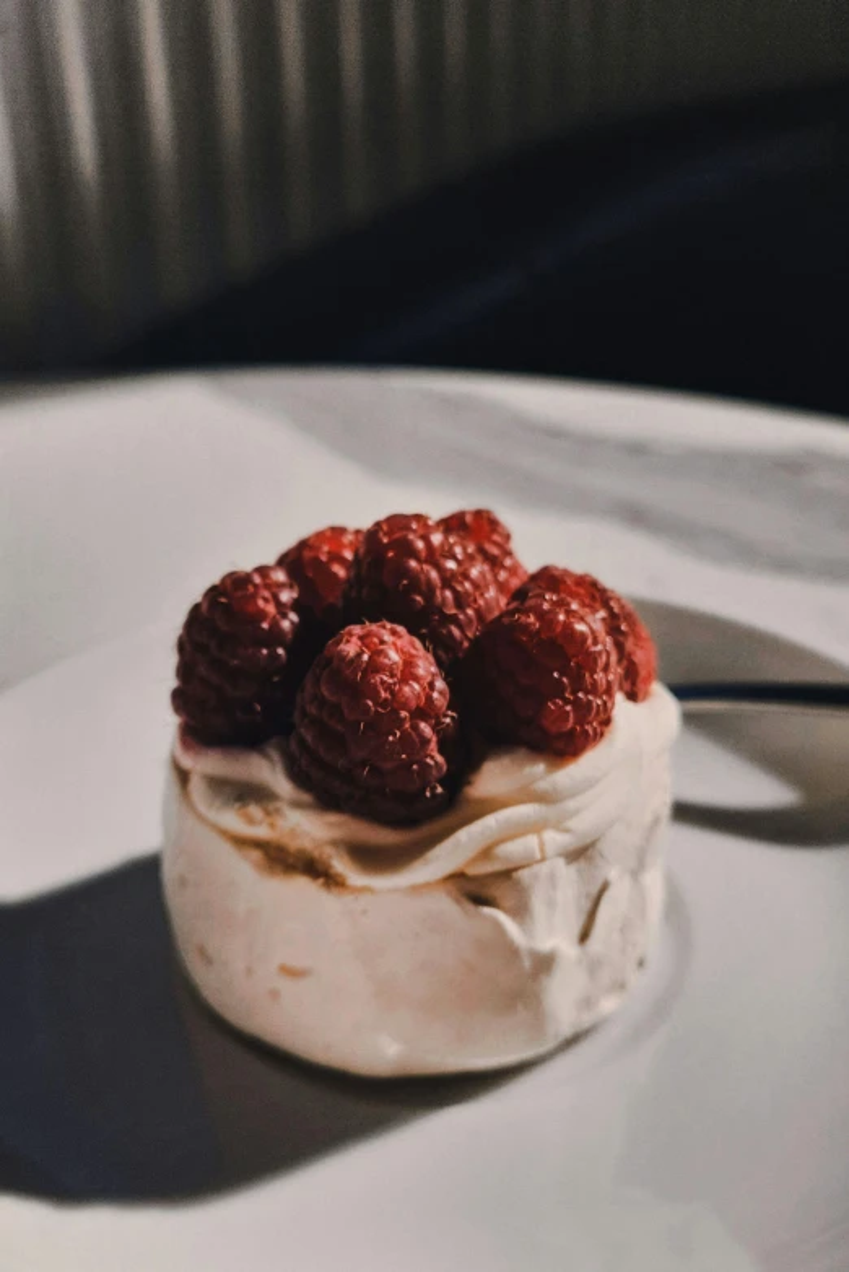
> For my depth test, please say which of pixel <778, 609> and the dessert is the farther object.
pixel <778, 609>
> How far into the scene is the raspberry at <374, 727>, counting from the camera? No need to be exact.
26 centimetres
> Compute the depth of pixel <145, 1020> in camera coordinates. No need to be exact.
29 centimetres
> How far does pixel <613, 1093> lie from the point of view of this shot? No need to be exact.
28 centimetres
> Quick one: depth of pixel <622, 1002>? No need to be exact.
29 centimetres
